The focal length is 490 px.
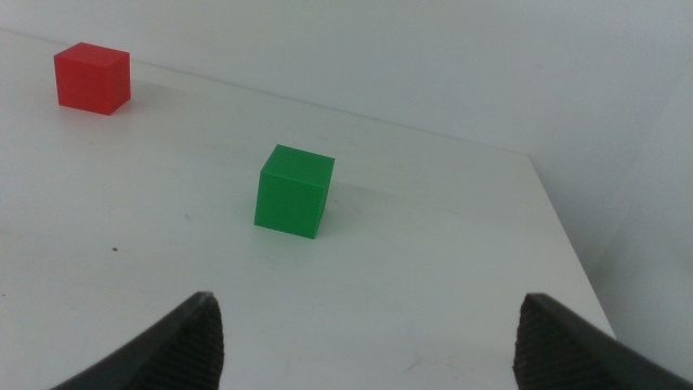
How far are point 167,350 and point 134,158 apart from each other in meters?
0.384

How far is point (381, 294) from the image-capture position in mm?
359

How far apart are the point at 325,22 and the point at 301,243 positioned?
32.4 cm

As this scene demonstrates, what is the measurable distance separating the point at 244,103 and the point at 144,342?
521 millimetres

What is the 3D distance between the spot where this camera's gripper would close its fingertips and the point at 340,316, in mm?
219

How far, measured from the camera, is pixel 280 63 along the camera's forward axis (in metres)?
0.627

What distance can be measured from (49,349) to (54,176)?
0.558ft

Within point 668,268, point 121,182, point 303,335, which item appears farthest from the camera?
point 668,268

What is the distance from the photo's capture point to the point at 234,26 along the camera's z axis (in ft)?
1.988

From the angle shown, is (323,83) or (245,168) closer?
(245,168)

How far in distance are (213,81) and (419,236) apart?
1.151 feet

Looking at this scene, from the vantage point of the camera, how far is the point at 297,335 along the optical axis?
1.015ft

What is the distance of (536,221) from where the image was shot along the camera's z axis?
508mm

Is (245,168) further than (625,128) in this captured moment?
No

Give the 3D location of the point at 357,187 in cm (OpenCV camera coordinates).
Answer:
(1.1, -0.6, 47.2)

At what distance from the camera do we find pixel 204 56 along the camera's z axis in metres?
0.630

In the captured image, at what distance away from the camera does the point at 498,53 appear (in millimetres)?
604

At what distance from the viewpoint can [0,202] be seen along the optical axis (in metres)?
0.342

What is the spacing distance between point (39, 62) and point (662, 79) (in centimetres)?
73.4

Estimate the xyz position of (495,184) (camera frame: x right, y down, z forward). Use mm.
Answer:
(169, -10, 559)

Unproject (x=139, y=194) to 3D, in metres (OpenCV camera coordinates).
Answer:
(-0.162, 0.000, 0.384)

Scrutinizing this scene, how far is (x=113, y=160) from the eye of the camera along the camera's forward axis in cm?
42.1

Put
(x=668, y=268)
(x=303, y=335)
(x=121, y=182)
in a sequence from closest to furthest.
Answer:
1. (x=303, y=335)
2. (x=121, y=182)
3. (x=668, y=268)

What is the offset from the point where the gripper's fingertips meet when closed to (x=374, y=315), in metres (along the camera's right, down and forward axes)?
(0.012, 0.053, 0.221)

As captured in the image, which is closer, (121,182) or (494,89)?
(121,182)

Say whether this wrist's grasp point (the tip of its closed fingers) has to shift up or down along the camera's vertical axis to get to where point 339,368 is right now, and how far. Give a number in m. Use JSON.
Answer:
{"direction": "down", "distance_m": 0.074}

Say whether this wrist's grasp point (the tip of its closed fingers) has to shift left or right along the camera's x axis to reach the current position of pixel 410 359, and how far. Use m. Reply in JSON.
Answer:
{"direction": "right", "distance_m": 0.034}
